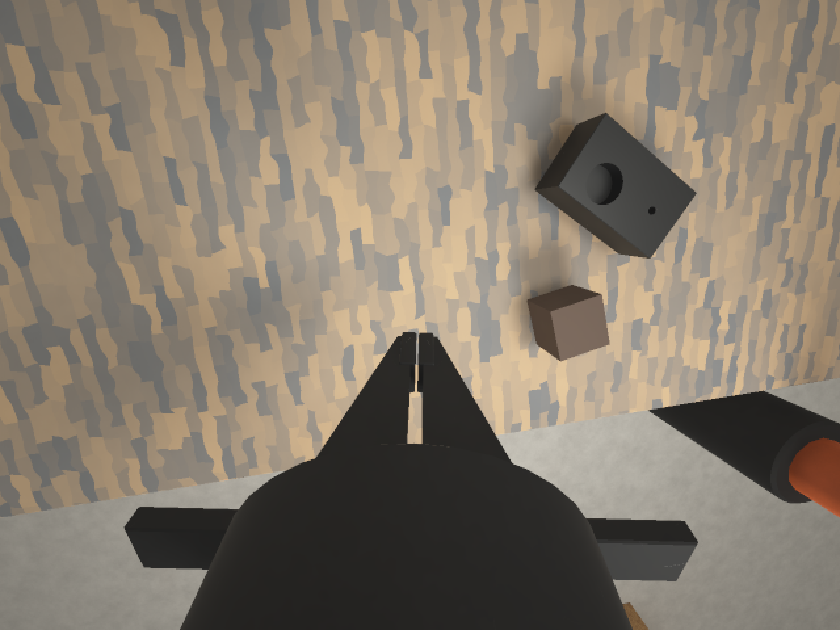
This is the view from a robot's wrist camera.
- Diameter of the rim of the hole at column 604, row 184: 2.6 cm
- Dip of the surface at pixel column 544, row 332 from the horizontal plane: 90 degrees
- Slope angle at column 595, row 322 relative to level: 0 degrees
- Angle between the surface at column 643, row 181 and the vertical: 90 degrees
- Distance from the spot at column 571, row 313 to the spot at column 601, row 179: 9.3 cm
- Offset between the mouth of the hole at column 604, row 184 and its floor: 1.2 cm
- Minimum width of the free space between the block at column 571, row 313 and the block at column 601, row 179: 4.0 cm
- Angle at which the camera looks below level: 73 degrees
